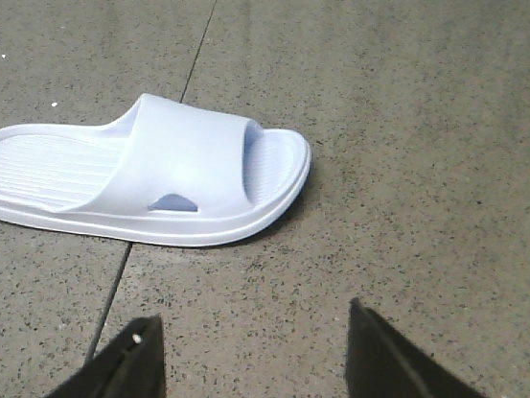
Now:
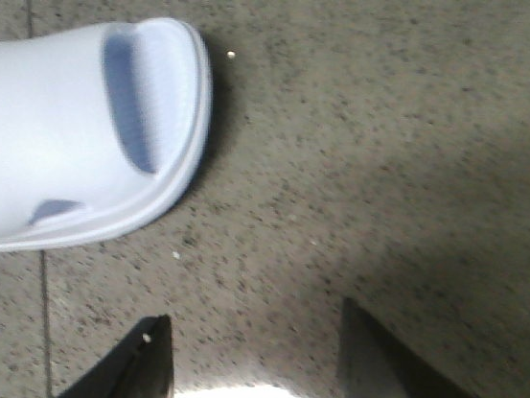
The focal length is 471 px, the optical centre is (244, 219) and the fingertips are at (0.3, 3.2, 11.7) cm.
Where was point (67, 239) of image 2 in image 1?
[161, 235]
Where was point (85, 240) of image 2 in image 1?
[173, 242]
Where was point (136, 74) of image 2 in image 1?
[252, 156]
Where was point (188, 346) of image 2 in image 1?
[236, 336]
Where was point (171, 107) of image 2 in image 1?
[276, 175]
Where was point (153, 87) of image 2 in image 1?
[263, 165]
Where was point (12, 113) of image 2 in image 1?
[176, 137]
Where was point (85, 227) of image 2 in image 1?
[183, 227]
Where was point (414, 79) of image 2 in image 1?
[442, 212]
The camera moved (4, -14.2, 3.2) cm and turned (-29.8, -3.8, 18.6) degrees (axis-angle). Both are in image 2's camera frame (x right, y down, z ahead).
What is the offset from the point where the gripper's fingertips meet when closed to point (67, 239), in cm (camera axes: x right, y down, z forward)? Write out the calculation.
In image 1: (161, 235)
Lens distortion: small
Corrected for the turn = (161, 235) rotated by (29.8, 3.8, -18.6) degrees = (153, 1)
Disparity in y = 1 − 239 = -238 px
Pixels from centre = 1 − 219 = -218 px
Depth = (focal length × move down − pixels from centre × move ahead) / disparity = (471 × (-14.2) − (-218) × 3.2) / (-238) = (-6688.2 − (-697.6)) / (-238) = -5990.6 / (-238) = 25.2 cm
Right of the camera = (x − centre x) × depth / focal length = (67 − 244) × 25.2 / 471 = -9.5 cm
Down from the camera = (y − centre y) × depth / focal length = (239 − 219) × 25.2 / 471 = 1.1 cm
From the fingertips = (right, down, depth) − fingertips = (-9.5, 1.1, 25.2) − (0.3, 3.2, 11.7) = (-9.8, -2.1, 13.5) cm
Between the fingers? no
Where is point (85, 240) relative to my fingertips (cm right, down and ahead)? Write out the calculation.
In image 1: (173, 242)
Lens distortion: small
Corrected for the turn = (173, 242) rotated by (29.8, 3.8, -18.6) degrees = (168, 5)
Disparity in y = 5 − 240 = -235 px
Pixels from centre = 5 − 219 = -214 px
Depth = (focal length × move down − pixels from centre × move ahead) / disparity = (471 × (-14.2) − (-214) × 3.2) / (-235) = (-6688.2 − (-684.8)) / (-235) = -6003.4 / (-235) = 25.5 cm
Right of the camera = (x − centre x) × depth / focal length = (85 − 244) × 25.5 / 471 = -8.6 cm
Down from the camera = (y − centre y) × depth / focal length = (240 − 219) × 25.5 / 471 = 1.1 cm
From the fingertips = (right, down, depth) − fingertips = (-8.6, 1.1, 25.5) − (0.3, 3.2, 11.7) = (-8.9, -2.1, 13.8) cm
Between the fingers? no
